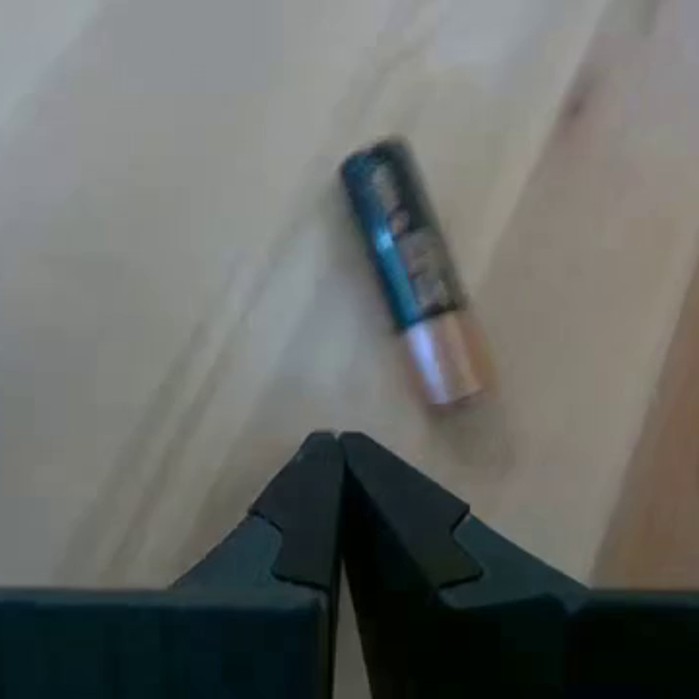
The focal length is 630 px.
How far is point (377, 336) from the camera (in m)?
0.122
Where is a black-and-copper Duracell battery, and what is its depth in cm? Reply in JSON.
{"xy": [393, 212], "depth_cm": 11.6}
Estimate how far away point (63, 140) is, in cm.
11.4
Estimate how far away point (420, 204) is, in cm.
11.7
